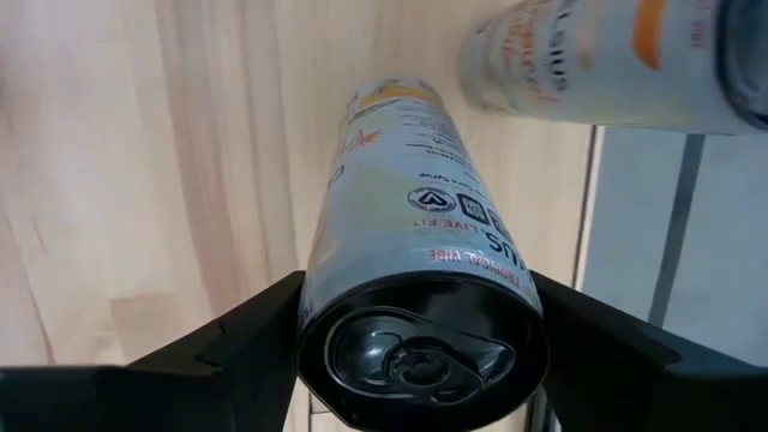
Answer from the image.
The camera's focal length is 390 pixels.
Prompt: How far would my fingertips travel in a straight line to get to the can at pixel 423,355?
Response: 31 millimeters.

